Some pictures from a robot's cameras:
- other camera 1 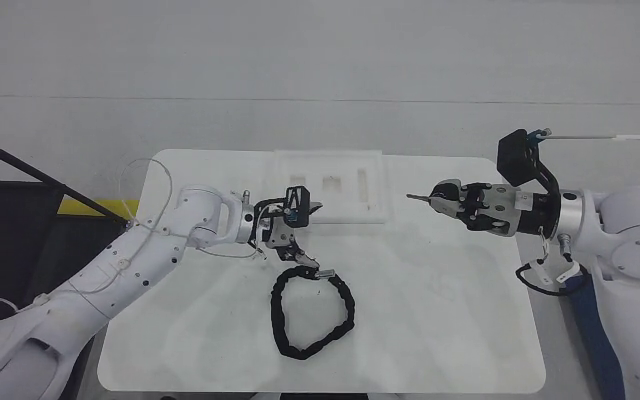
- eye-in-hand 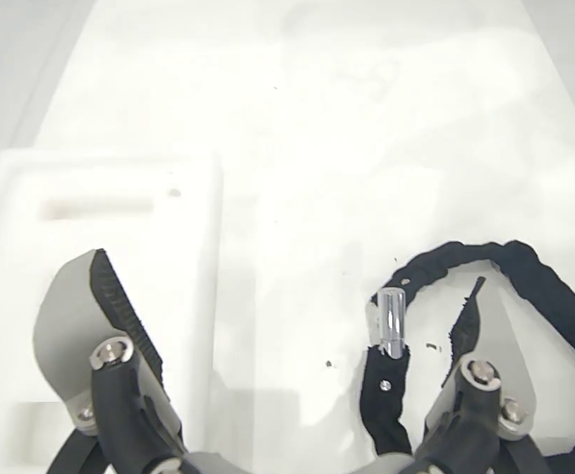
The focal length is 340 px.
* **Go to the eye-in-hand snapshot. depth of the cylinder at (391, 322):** 23.2 centimetres.
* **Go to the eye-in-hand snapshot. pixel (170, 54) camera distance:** 42.4 centimetres.
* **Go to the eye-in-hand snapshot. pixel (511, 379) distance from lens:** 7.9 centimetres.
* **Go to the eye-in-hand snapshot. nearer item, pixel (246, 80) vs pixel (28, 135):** Pixel (246, 80).
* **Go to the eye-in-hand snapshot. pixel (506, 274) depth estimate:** 27.4 centimetres.
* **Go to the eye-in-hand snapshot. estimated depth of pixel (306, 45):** 42.4 centimetres.
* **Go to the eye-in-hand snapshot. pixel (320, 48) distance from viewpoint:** 42.1 centimetres.
